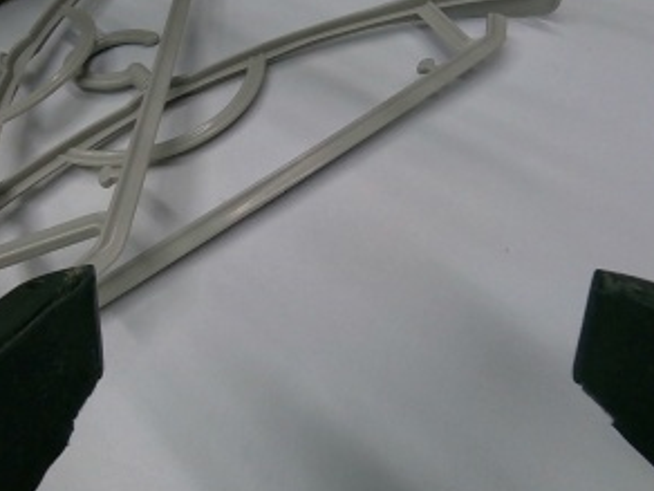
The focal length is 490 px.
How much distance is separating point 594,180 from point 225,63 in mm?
196

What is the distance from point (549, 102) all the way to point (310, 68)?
12.7 centimetres

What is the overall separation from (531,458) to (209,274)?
0.427 ft

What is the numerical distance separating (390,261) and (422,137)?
0.245 feet

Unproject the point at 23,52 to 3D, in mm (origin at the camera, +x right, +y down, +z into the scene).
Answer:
(-192, -122, 291)

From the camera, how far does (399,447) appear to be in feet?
0.513

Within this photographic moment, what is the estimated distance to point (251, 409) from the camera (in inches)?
6.48

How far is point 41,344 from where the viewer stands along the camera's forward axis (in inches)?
2.44

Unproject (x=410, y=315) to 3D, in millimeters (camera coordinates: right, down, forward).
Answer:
(31, 26, 184)

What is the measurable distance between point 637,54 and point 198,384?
10.95 inches

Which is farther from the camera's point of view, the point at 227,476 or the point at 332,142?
the point at 332,142

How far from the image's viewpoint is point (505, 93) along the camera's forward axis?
0.257 metres

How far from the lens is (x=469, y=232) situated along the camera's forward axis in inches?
8.12

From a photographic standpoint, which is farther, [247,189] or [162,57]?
[162,57]

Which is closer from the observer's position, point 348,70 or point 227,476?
point 227,476

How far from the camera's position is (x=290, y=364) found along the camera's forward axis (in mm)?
174

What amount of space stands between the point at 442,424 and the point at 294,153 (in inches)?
5.43

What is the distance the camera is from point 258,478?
0.151 metres

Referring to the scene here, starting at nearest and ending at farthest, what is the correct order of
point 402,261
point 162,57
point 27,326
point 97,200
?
1. point 27,326
2. point 402,261
3. point 97,200
4. point 162,57

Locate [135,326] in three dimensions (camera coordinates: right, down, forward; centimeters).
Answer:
(-7.4, 3.1, 18.4)

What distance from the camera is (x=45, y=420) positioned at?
6.2cm

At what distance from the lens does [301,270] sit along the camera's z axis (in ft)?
0.646

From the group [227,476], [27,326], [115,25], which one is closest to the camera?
[27,326]
